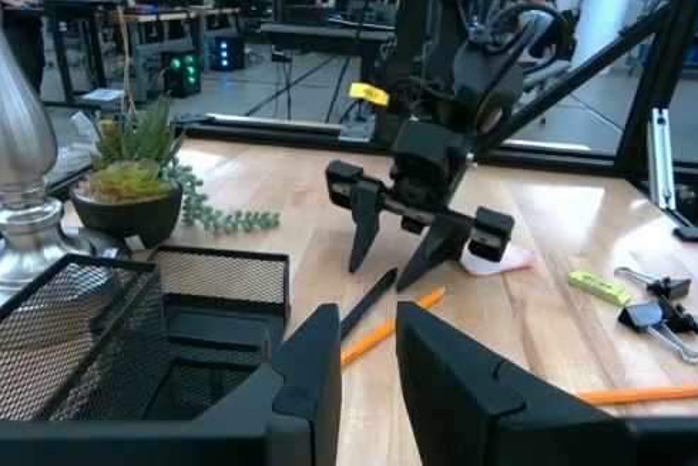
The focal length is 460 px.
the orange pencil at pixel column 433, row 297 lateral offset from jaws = right by 84 mm
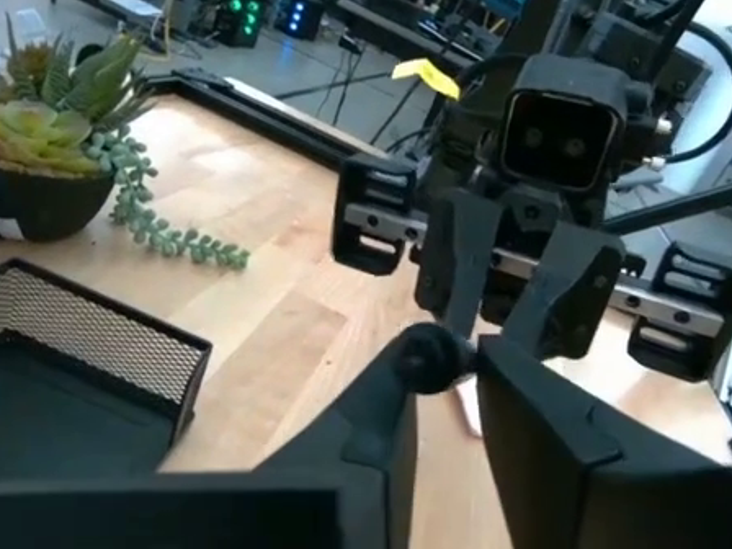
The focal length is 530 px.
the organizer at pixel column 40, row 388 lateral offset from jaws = left by 175 mm
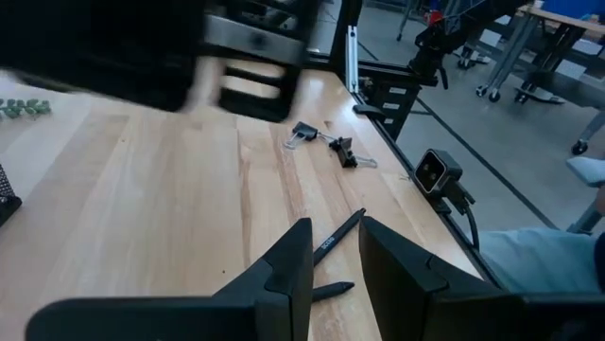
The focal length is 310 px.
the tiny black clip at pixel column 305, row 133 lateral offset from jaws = left by 10 mm
